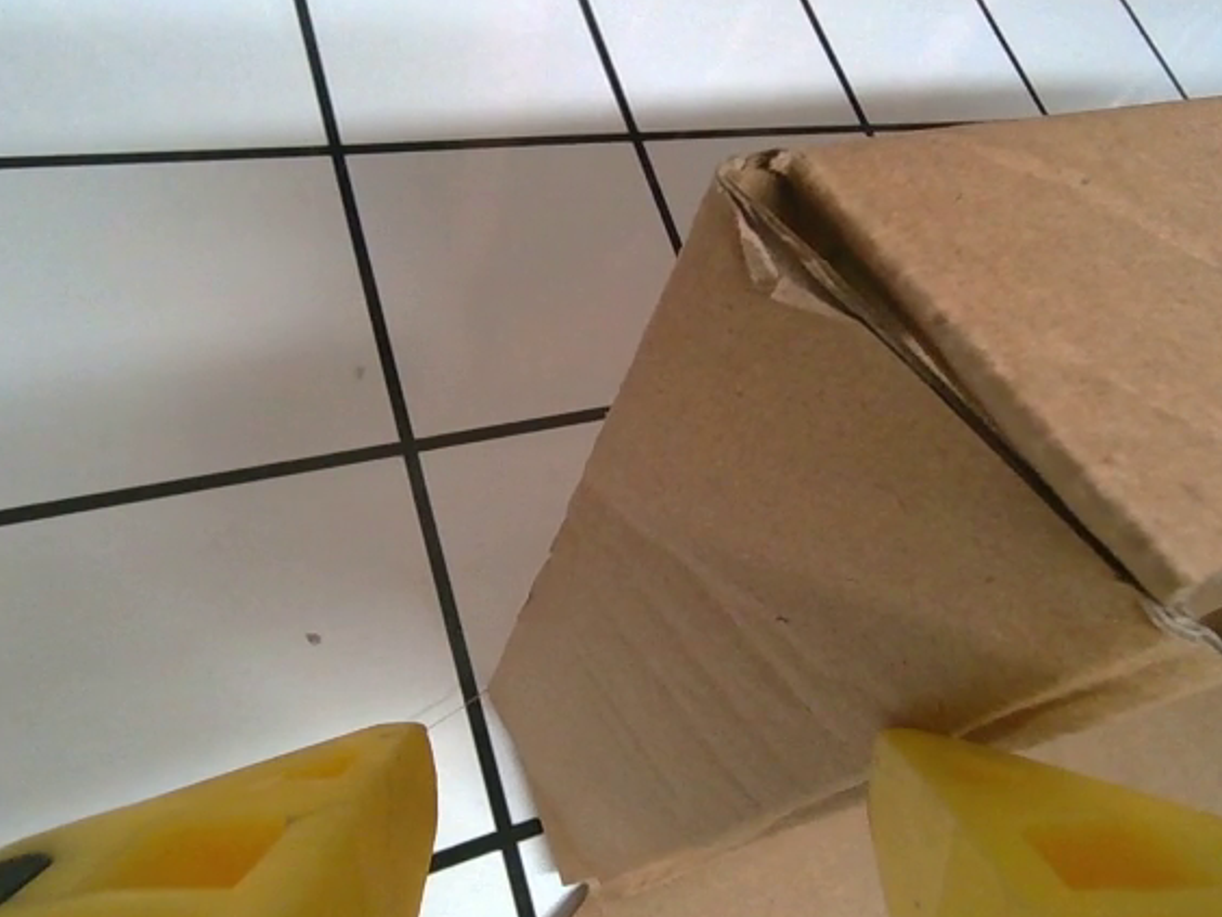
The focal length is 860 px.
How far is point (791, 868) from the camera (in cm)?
21.3
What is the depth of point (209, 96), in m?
0.252
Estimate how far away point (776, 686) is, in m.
0.105
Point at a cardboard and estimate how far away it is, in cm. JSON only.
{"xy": [965, 456], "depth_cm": 7.1}
